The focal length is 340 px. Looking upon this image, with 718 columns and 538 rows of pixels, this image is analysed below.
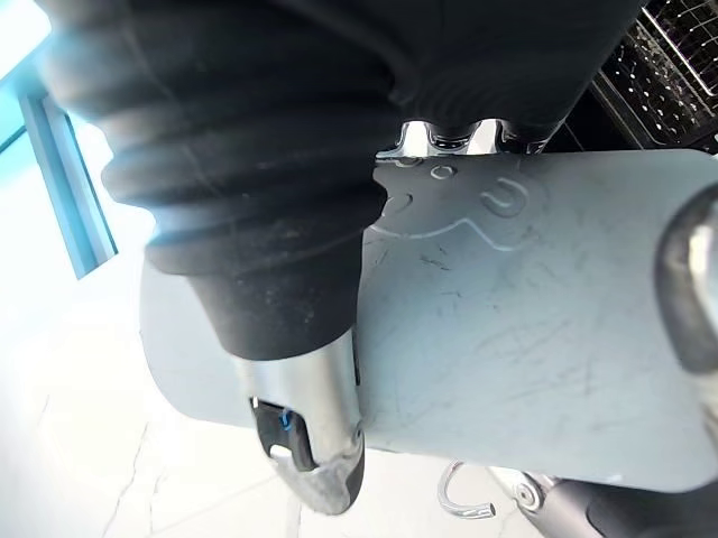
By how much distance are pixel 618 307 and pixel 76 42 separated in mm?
111

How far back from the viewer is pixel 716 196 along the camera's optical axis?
0.263 ft

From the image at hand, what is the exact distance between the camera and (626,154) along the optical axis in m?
0.09

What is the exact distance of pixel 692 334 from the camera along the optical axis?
0.244 feet

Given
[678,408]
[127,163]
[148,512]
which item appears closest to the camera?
[127,163]

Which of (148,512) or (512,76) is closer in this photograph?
(512,76)

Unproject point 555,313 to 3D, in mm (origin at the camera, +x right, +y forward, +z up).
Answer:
(49, 81, -8)

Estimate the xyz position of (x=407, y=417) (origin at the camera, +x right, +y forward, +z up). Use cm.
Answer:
(1.5, 8.7, -3.5)

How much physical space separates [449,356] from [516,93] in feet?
0.20

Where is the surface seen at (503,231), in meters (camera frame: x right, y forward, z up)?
(0.040, 0.088, 0.013)

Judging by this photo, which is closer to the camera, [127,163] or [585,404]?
[127,163]

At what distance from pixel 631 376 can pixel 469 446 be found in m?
0.04

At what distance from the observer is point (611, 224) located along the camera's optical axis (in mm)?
84

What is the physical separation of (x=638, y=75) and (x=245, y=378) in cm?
58.4

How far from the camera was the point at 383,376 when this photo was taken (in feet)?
0.29

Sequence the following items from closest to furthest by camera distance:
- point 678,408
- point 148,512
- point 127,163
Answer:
point 127,163
point 678,408
point 148,512

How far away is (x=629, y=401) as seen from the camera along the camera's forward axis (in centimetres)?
7.7

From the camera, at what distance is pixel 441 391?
0.279ft

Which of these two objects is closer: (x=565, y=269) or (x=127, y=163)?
(x=127, y=163)

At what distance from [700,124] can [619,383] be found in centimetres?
52.6

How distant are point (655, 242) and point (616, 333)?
0.02m

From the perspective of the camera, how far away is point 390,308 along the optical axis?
0.09 m

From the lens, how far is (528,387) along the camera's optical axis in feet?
0.27
